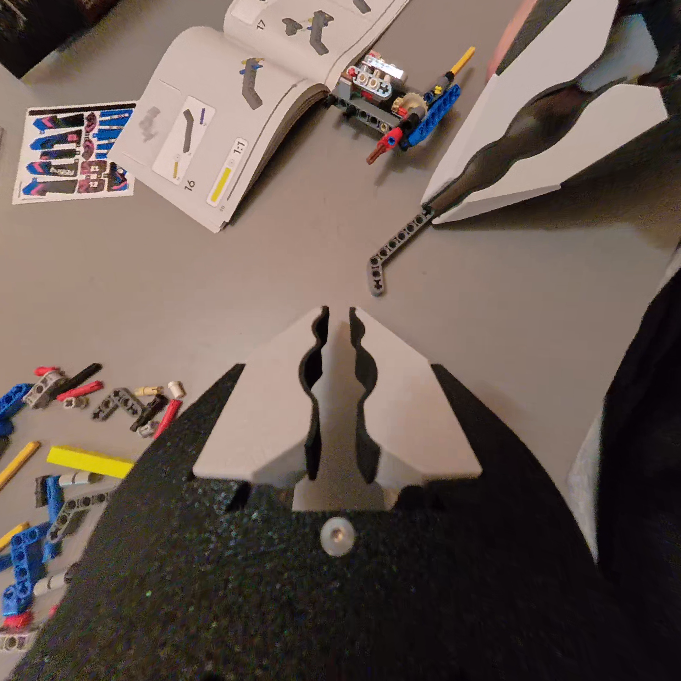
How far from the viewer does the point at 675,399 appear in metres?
0.166

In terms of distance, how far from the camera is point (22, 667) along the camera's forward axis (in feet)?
0.133

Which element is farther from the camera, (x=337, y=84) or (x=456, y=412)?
(x=337, y=84)

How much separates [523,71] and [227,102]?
0.169m

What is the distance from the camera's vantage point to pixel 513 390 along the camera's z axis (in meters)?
0.167

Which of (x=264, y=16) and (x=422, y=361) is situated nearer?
(x=422, y=361)

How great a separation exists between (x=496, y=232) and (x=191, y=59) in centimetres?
23.4

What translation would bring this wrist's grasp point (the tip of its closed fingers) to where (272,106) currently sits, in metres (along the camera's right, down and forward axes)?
(-0.043, -0.133, 0.028)

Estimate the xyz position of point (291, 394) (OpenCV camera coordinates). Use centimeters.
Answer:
(-1.5, 1.6, 8.4)

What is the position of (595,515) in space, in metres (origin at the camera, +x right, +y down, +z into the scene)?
(0.163, 0.112, 0.182)

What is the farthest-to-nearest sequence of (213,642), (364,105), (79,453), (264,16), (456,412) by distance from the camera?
(264,16), (364,105), (79,453), (456,412), (213,642)

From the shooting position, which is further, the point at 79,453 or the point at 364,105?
the point at 364,105

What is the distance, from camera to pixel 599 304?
0.174 m

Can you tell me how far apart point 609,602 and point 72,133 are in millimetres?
346

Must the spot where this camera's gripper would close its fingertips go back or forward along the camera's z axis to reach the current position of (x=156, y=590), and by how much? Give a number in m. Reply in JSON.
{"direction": "back", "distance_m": 0.109}

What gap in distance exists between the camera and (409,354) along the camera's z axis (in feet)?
0.333

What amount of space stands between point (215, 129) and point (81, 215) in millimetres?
109

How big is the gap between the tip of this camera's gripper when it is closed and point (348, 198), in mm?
91

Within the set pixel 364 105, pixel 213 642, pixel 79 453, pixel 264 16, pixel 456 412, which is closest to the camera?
pixel 213 642

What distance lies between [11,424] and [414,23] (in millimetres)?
387

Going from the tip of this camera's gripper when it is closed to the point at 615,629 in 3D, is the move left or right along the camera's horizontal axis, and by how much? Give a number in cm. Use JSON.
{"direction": "right", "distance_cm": 4.2}

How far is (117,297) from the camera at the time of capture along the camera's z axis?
0.603 feet

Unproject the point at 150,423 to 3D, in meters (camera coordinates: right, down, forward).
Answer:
(-0.109, 0.047, 0.163)

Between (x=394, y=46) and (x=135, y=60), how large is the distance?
19.7cm

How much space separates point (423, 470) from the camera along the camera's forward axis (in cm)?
6.5

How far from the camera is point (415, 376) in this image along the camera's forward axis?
3.61 inches

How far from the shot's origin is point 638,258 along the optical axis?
178mm
